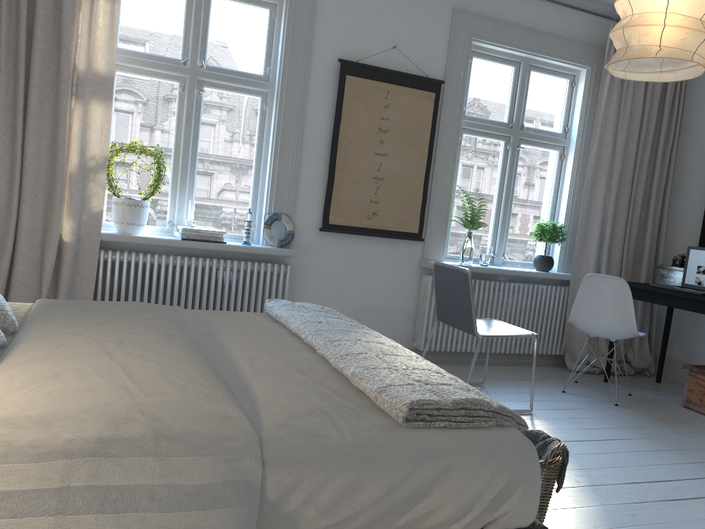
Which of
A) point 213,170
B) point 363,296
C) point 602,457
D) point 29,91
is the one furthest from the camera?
point 363,296

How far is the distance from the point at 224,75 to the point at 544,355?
3.22 m

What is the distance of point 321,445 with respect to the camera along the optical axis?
4.25 ft

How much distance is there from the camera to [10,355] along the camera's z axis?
151 cm

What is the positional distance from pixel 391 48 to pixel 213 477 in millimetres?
3601

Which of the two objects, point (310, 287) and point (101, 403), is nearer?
point (101, 403)

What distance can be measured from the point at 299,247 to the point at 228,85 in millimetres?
1138

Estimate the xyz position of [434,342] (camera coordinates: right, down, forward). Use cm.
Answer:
(59, 48, 441)

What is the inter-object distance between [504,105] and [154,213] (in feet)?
8.86

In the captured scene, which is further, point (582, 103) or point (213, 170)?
point (582, 103)

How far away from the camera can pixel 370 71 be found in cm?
408

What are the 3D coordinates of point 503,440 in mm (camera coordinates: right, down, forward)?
(360, 393, 1455)

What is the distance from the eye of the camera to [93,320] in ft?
5.95

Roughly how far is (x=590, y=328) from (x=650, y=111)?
1943 millimetres

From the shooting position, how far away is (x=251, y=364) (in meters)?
1.77

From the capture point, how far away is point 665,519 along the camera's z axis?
235 cm

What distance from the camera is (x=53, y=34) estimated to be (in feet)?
10.7

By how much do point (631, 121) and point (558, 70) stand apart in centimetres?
68

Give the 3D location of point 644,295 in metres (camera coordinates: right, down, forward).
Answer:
(2.05, 0.14, 4.29)

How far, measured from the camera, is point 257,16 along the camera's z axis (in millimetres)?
3941

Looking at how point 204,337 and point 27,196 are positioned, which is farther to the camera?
point 27,196

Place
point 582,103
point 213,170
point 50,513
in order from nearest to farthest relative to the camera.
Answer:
point 50,513 < point 213,170 < point 582,103

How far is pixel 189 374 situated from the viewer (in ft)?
4.85
